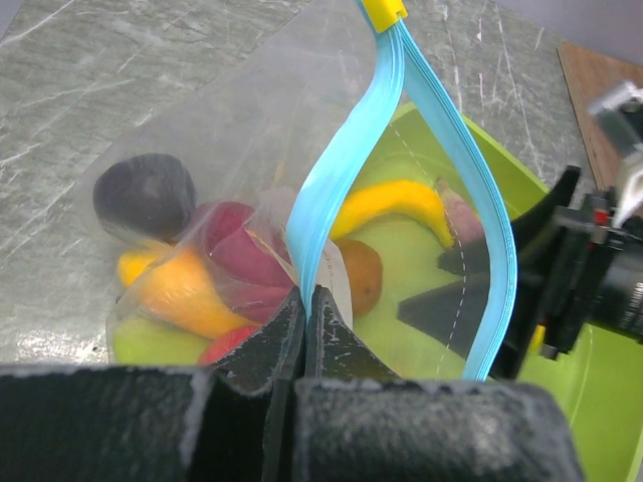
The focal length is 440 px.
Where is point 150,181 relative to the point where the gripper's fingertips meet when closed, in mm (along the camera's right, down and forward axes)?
(-105, -56, 125)

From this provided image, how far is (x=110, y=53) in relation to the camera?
0.41m

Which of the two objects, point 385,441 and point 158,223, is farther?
point 158,223

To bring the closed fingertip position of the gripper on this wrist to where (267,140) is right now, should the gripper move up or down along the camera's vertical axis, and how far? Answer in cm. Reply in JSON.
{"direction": "up", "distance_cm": 11.7}

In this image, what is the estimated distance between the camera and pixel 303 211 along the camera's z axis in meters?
0.12

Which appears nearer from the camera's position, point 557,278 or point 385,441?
point 385,441

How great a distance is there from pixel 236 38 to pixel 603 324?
0.43 m

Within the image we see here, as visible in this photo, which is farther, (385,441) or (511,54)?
(511,54)

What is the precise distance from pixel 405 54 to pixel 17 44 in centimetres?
39.1

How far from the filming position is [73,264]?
336 mm

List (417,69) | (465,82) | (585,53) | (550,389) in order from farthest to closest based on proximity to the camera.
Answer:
(585,53)
(465,82)
(550,389)
(417,69)

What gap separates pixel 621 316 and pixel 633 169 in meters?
0.08

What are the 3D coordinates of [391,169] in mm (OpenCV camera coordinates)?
(75, -77, 463)

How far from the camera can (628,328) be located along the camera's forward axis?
0.23 metres

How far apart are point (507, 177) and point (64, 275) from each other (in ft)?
1.35

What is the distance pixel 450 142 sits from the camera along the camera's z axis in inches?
6.64

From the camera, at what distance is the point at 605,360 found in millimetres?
439

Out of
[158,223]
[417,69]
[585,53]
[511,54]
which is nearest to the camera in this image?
[417,69]

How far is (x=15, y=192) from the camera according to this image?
340mm

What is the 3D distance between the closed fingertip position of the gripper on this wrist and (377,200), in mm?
273

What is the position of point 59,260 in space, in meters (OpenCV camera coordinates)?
(-0.200, 0.015, 0.334)

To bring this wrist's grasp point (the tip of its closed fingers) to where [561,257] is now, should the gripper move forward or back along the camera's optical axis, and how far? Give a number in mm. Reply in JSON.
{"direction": "forward", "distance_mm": 53}

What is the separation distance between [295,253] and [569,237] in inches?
5.66

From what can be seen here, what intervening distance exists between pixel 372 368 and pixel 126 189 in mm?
237

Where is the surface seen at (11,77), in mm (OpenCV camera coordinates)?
(-262, -138, 370)

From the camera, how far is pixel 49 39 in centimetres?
39.3

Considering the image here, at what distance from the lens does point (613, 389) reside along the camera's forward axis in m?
0.41
